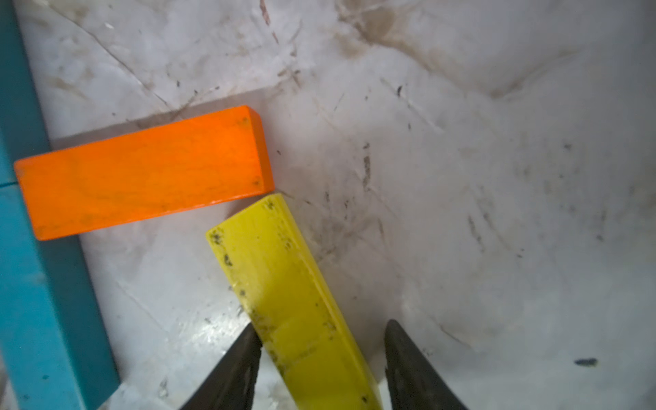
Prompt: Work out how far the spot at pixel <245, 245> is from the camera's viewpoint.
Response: 3.2in

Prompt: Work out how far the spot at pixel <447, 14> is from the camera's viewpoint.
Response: 3.3in

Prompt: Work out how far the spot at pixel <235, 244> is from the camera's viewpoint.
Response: 3.2in

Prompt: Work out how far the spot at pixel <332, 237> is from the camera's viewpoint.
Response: 3.7in

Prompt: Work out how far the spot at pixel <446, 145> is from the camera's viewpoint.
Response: 3.5in

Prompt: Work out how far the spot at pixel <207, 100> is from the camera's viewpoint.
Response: 3.6in

